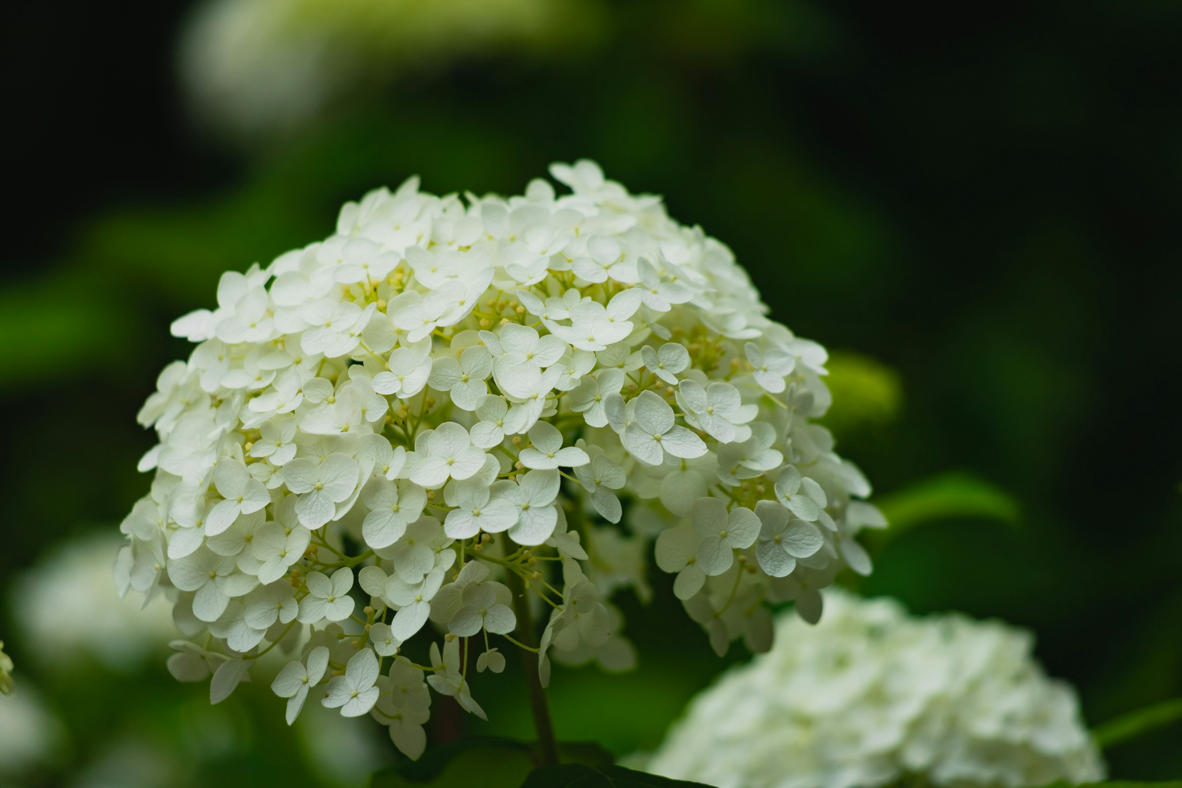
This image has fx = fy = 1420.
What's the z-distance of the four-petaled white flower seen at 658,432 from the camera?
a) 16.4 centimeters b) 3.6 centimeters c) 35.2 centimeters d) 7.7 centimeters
c
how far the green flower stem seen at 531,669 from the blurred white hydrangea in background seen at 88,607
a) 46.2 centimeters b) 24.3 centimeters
a
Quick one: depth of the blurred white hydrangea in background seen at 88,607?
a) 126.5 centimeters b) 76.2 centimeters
b
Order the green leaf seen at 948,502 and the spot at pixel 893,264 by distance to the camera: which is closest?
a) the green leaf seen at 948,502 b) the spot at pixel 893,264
a
